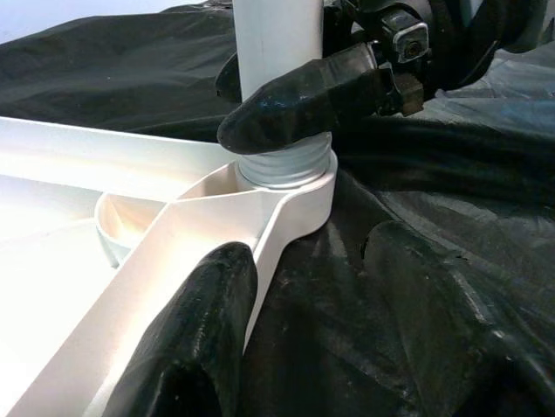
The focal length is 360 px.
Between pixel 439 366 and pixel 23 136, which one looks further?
pixel 23 136

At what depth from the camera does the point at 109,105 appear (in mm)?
289

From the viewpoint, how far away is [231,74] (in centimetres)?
18.9

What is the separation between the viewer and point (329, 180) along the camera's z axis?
0.175 metres

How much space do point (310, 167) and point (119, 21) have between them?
16.38 inches

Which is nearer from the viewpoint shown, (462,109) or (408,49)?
(408,49)

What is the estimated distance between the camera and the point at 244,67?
0.151 m

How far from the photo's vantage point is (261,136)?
0.145 meters

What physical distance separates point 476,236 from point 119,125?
0.249m

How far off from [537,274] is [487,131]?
4.21 inches

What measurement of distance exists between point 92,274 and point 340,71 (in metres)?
0.144

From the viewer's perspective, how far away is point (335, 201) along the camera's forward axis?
0.203 meters

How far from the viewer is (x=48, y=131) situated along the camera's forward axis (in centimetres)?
21.2

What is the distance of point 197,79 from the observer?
319 millimetres

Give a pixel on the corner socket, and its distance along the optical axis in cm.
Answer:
(286,186), 16.8 cm

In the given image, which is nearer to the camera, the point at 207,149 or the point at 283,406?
the point at 283,406

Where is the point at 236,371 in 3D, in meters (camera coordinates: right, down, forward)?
(-0.009, 0.035, 0.075)

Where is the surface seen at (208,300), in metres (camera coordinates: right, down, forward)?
(-0.013, 0.018, 0.067)
